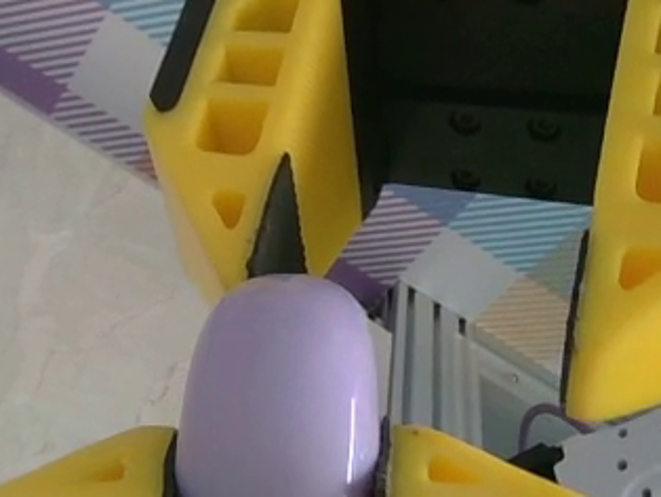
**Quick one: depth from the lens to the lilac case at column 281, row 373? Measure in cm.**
Somewhere near 7.9 centimetres.

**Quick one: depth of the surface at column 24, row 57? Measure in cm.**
Somewhere near 69.8 centimetres.

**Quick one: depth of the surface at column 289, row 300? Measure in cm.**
Somewhere near 8.5 centimetres.

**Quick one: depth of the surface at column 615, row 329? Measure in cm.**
Somewhere near 9.9 centimetres.

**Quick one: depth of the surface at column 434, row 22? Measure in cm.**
Somewhere near 16.0 centimetres.

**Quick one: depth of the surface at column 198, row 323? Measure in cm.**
Somewhere near 60.2 centimetres.

